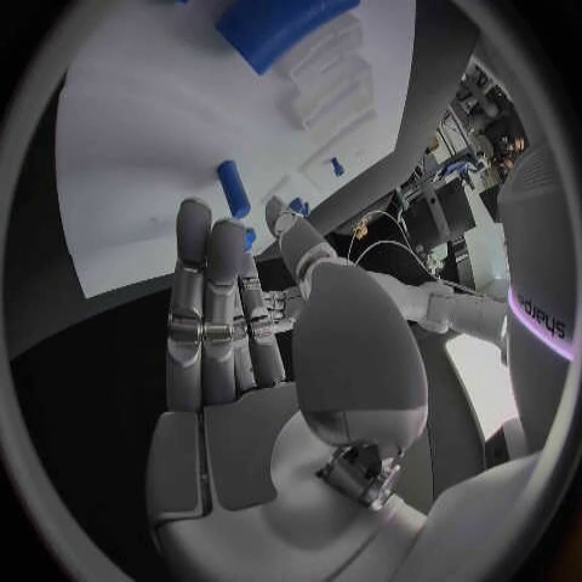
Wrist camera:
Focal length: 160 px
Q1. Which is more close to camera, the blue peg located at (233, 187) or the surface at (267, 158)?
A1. The nearer one is the blue peg located at (233, 187).

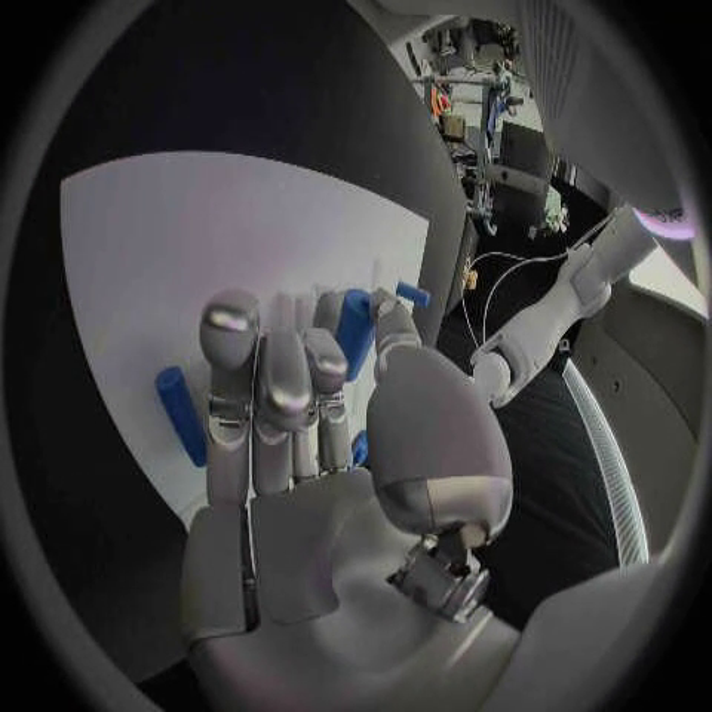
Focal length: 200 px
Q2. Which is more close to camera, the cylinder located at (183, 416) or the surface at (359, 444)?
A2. The nearer one is the cylinder located at (183, 416).

